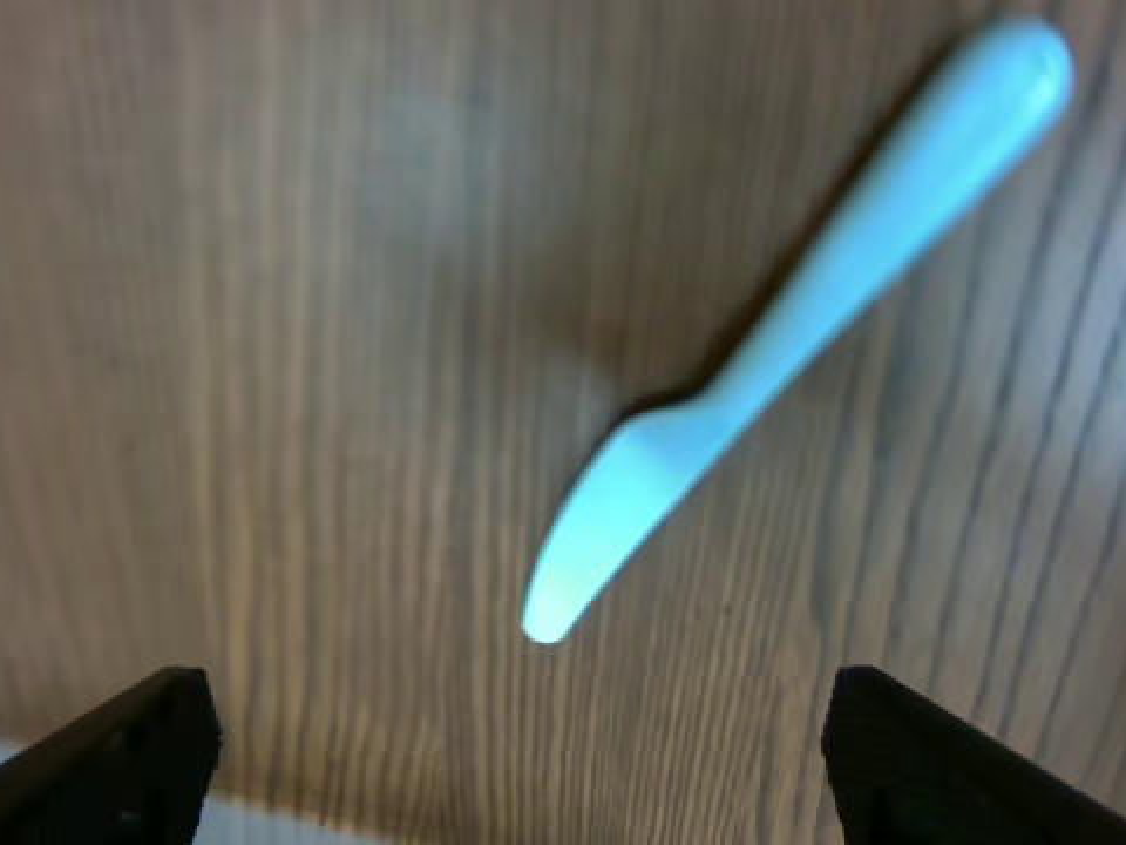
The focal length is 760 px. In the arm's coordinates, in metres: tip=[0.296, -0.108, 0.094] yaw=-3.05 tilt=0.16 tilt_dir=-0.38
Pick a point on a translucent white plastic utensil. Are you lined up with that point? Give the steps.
Translucent white plastic utensil: at (993, 102)
Where the gripper would land: (568, 417)
Offset right in the picture ≈ 0.083 m
Offset up in the picture ≈ 0.073 m
Picture right, in the arm's axes = (cos(yaw), sin(yaw)) = (cos(-3.05), sin(-3.05)) = (-0.996, -0.091)
Picture up, in the arm's axes = (-sin(yaw), cos(yaw)) = (0.091, -0.996)
Move = offset right · picture right + offset up · picture up = 0.083 · (-0.996, -0.091) + 0.073 · (0.091, -0.996) = (-0.076, -0.080) m
New position = tip + move = (0.296, -0.108) + (-0.076, -0.080) = (0.220, -0.188) m
Length of the move = √((-0.076)² + (-0.080)²) = 0.110 m
Lined up (within 0.02 m)? 0.110 ≥ 0.02, so no
